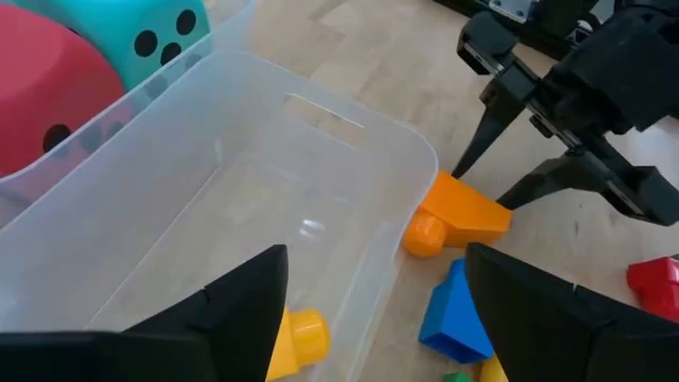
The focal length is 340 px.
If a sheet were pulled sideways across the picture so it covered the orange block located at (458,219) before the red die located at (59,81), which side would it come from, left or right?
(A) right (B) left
(A)
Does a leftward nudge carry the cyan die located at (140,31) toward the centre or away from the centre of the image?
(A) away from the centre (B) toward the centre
(A)
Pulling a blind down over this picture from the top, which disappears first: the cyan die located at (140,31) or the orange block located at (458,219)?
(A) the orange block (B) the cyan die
(B)
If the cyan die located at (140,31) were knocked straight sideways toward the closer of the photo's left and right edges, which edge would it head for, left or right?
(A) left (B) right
(A)
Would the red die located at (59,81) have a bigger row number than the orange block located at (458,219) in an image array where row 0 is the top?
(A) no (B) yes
(A)
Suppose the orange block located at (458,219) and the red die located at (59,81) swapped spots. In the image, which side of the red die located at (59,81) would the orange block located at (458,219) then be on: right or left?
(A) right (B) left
(B)
